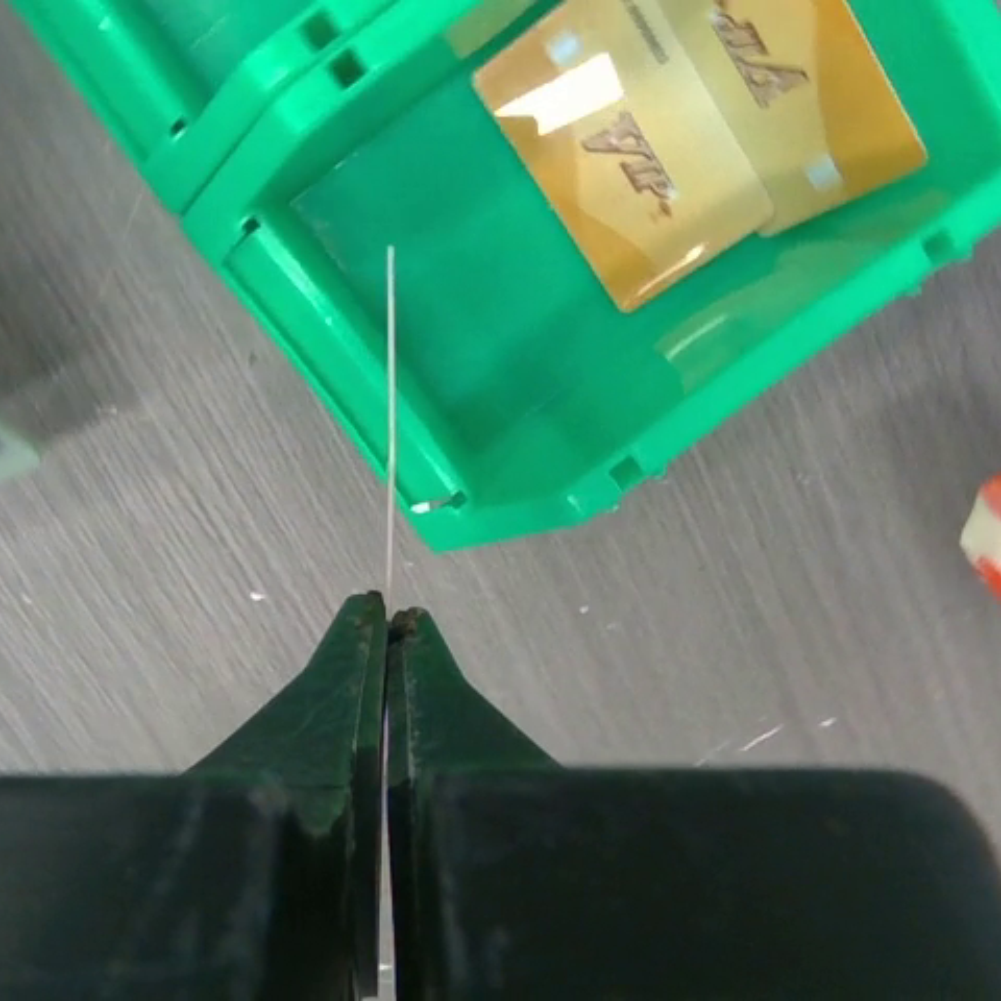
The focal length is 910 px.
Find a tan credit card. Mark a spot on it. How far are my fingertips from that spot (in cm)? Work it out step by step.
Where the fingertips would meet: pixel (387, 621), depth ~ 14.9 cm
Tan credit card: pixel (591, 88), depth ~ 26.2 cm
Ahead = object depth - fingertip depth = 26.2 - 14.9 = 11.3 cm
Right of the fingertips ~ 5.7 cm
Down from the fingertips ~ -14.2 cm
Total distance = sqrt(ahead**2 + right**2 + down**2) = sqrt(11.3**2 + 5.7**2 + (-14.2)**2) = 19.0 cm
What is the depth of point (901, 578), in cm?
31.5
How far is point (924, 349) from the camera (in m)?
0.295
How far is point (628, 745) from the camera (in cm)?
32.9
